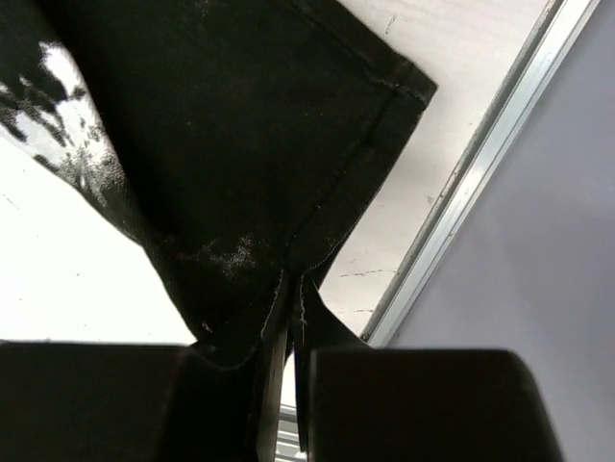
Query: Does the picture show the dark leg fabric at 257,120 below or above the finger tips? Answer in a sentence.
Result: In the picture, the dark leg fabric at 257,120 is above the finger tips.
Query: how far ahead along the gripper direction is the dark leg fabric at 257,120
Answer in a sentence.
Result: The forward distance from the fingertips along the gripper's pointing direction to the dark leg fabric at 257,120 is 6.1cm.
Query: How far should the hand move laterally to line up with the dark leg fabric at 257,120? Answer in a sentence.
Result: The arm's lateral step to align the jaws with the dark leg fabric at 257,120 is 1.6cm to the left.
